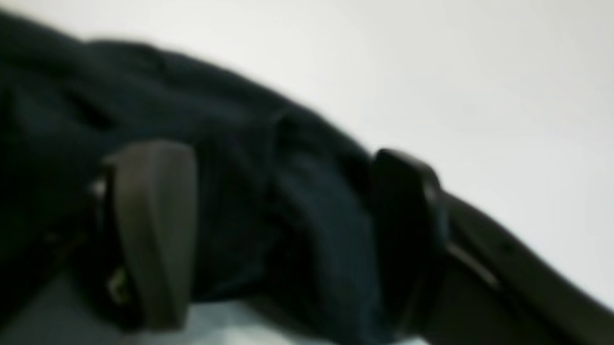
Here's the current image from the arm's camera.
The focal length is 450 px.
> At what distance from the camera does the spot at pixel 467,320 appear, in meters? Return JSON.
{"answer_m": 0.077}
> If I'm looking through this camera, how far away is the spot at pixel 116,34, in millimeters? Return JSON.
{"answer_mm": 190}
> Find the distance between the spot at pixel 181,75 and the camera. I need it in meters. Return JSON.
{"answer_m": 0.168}
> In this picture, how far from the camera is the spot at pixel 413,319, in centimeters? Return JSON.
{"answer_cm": 9.0}
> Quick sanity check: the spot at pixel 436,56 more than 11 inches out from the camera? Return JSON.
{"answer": false}
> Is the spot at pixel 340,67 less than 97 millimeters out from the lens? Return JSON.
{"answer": false}
